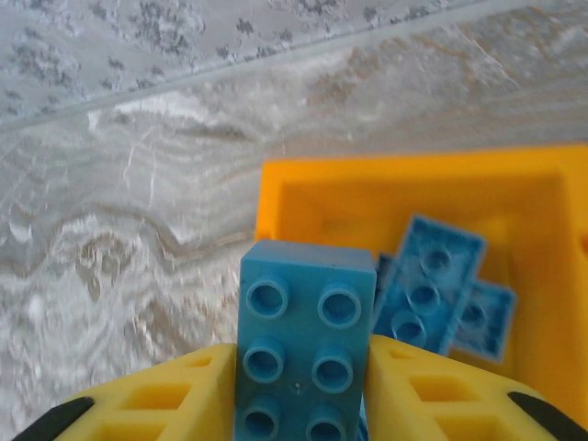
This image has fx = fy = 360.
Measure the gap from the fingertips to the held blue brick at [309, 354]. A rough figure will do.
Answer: 9 mm
